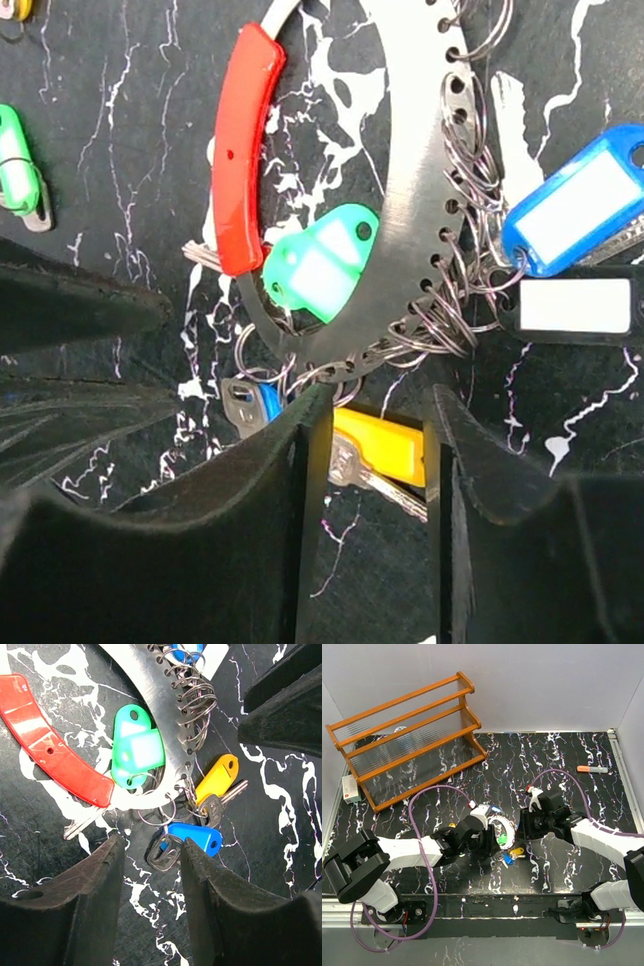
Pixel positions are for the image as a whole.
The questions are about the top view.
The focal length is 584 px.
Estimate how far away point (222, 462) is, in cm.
9.4
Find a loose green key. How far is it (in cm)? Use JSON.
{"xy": [14, 160], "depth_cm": 24.5}
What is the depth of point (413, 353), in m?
0.187
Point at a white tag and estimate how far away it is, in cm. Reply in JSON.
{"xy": [578, 306], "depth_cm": 15.9}
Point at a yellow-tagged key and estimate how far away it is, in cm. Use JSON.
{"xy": [379, 450], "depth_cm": 20.0}
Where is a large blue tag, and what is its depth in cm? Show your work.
Location: (586, 195)
Opposite edges: (562, 168), (615, 234)
Apparent size = sqrt((615 - 562)^2 + (234 - 168)^2) = 85 px
True size: about 2.2 cm
Depth = focal length * true size / apparent size = 584 * 2.2 / 85 = 15.1 cm
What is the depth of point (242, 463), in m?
0.091
